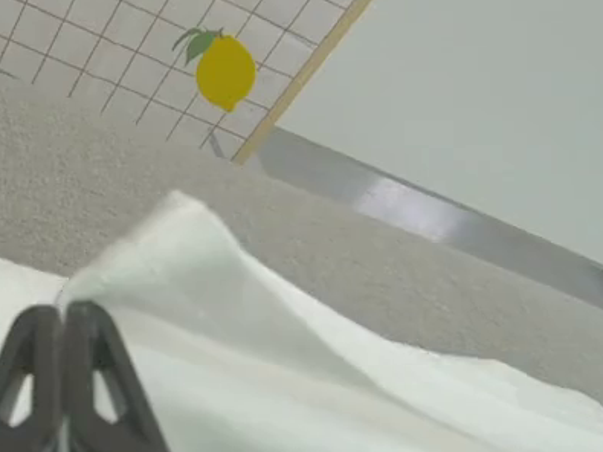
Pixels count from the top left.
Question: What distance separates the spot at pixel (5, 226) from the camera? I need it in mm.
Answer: 287

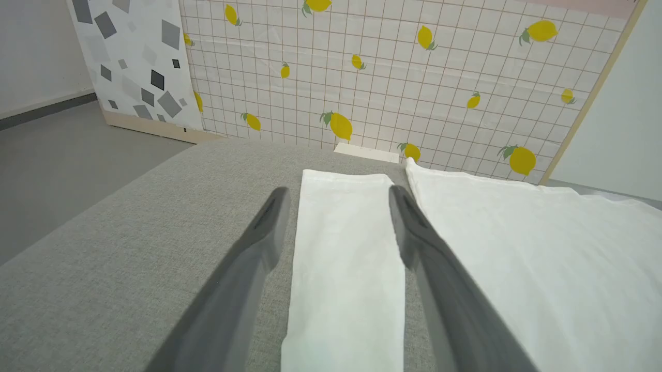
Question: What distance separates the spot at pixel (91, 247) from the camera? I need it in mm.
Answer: 208

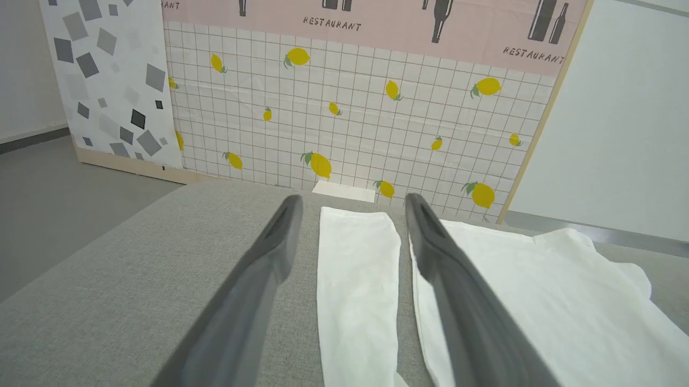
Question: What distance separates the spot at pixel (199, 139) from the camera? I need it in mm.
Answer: 1048

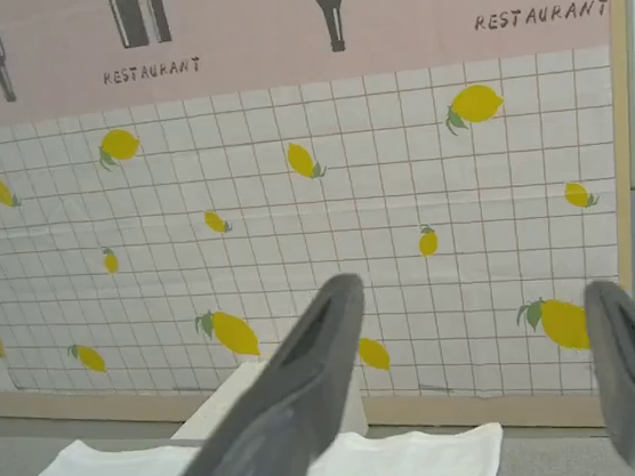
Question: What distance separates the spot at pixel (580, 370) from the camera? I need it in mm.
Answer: 836

